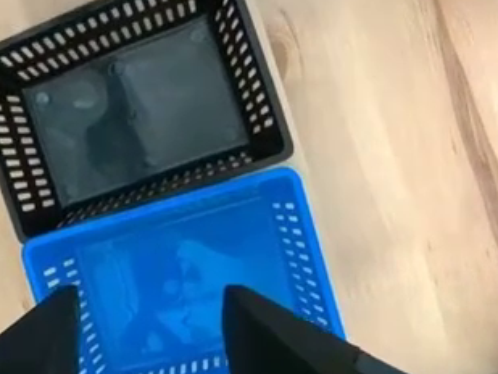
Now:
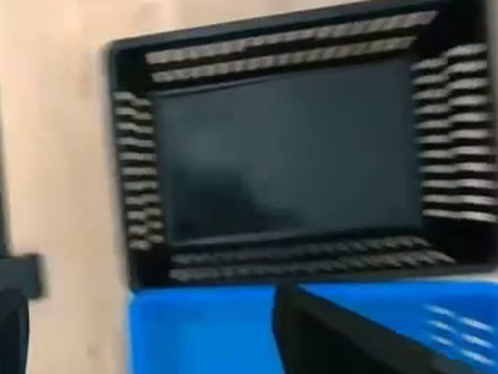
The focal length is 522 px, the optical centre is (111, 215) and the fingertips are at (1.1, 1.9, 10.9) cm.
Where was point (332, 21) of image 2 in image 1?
out of view
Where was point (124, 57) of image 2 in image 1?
out of view
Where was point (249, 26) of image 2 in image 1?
[67, 18]
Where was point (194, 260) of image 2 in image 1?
[80, 211]
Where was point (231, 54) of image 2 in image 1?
[69, 41]
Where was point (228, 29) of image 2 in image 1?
[52, 24]
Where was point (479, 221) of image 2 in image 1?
[270, 126]
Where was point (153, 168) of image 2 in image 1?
[32, 148]
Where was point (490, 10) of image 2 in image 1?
out of view
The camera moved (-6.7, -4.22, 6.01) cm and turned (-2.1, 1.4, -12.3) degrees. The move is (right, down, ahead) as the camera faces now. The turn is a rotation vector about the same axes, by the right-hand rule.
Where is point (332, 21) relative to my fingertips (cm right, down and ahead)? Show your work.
Match in image 1: out of view, so can't triangulate
Depth by eye ≈ 21.6 cm
Right of the camera = (x − centre x) × depth ÷ focal length = (332 − 111) × 21.6 ÷ 522 = 9.1 cm
Down from the camera = (y − centre y) × depth ÷ focal length = (21 − 215) × 21.6 ÷ 522 = -8.0 cm
From the fingertips = (right, down, depth) − fingertips = (9.1, -8.0, 21.6) − (1.1, 1.9, 10.9) = (8.0, -9.9, 10.7) cm
Is that point where the fingertips would close? no
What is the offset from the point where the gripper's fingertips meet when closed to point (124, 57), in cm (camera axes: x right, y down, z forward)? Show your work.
Match in image 1: out of view, so can't triangulate
Depth by eye ≈ 23.2 cm
Right of the camera = (x − centre x) × depth ÷ focal length = (124 − 111) × 23.2 ÷ 522 = 0.6 cm
Down from the camera = (y − centre y) × depth ÷ focal length = (57 − 215) × 23.2 ÷ 522 = -7.0 cm
From the fingertips = (right, down, depth) − fingertips = (0.6, -7.0, 23.2) − (1.1, 1.9, 10.9) = (-0.5, -8.9, 12.3) cm
Is that point where the fingertips would close? no
